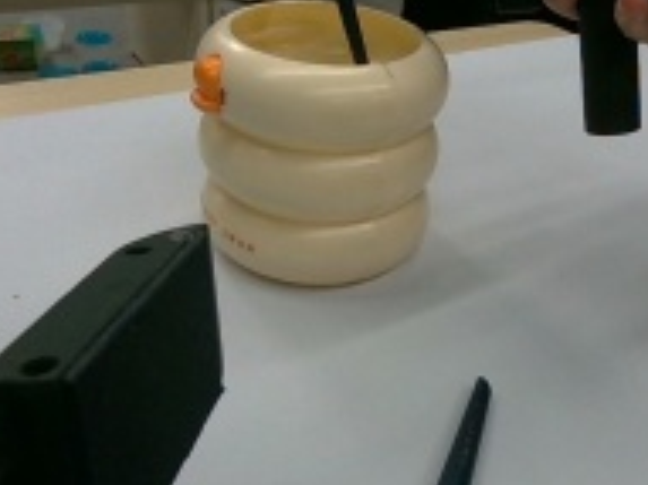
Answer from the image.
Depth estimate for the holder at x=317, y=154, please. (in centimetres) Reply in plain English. It's 28.2 cm away.
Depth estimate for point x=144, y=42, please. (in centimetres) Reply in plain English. It's 213.7 cm away.
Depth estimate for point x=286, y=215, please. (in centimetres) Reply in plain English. It's 29.9 cm away.
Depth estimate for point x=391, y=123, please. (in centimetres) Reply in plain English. It's 27.6 cm away.
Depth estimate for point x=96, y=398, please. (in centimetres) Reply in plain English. It's 7.0 cm away.
